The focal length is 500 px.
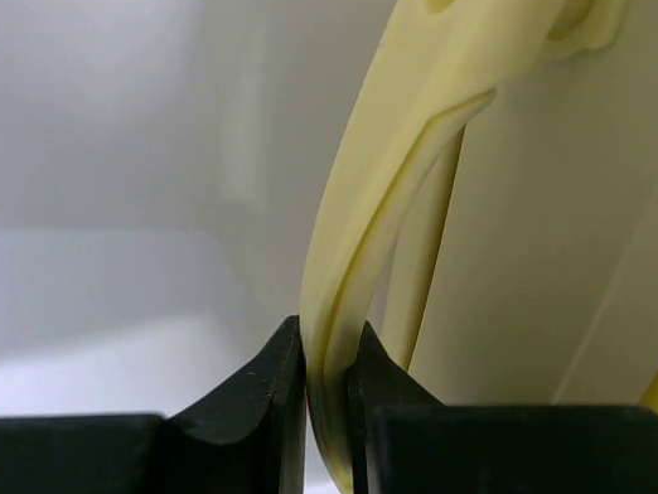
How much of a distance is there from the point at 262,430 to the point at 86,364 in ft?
0.40

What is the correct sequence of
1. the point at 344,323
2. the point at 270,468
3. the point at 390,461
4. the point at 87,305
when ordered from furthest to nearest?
the point at 87,305, the point at 344,323, the point at 270,468, the point at 390,461

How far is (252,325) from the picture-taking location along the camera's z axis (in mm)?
185

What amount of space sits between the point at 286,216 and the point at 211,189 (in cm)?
2.7

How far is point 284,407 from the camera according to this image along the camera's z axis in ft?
0.28

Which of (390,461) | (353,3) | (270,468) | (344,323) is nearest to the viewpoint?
(390,461)

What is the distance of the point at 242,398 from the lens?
8.5cm

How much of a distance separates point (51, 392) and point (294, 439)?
11.2 centimetres

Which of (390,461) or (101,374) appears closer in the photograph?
(390,461)

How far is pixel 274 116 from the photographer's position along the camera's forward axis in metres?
0.14

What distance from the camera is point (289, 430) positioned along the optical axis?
0.09 meters

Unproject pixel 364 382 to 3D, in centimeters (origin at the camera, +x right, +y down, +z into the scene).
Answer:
(0.7, 2.5, 9.2)

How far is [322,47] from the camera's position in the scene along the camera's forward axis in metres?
0.14

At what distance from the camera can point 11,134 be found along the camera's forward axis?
4.82 inches

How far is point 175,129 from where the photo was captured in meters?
0.14

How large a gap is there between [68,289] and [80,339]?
2.1 cm

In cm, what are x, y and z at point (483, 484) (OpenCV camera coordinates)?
(1.0, 1.5, 3.0)

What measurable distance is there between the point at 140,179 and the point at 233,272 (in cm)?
4.5

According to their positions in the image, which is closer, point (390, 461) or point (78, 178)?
point (390, 461)

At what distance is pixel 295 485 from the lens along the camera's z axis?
101 mm

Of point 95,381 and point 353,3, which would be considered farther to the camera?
point 95,381

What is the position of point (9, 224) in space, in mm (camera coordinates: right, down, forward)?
(-85, -6, 134)

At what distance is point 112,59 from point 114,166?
28mm
